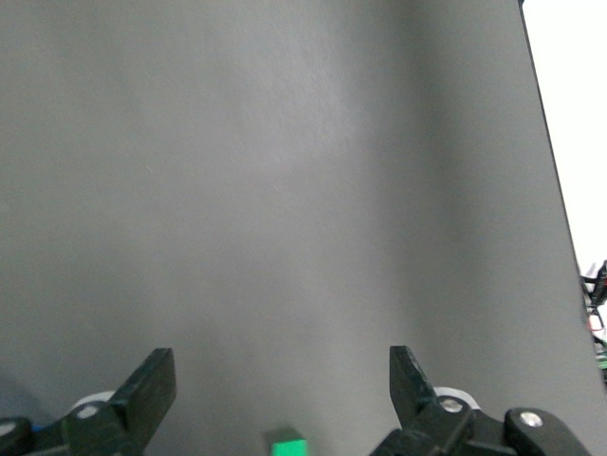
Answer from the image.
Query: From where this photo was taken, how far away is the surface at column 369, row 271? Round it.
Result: 0.41 metres.
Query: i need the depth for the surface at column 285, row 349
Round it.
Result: 0.41 metres.
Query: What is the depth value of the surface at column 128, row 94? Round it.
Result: 0.38 metres.
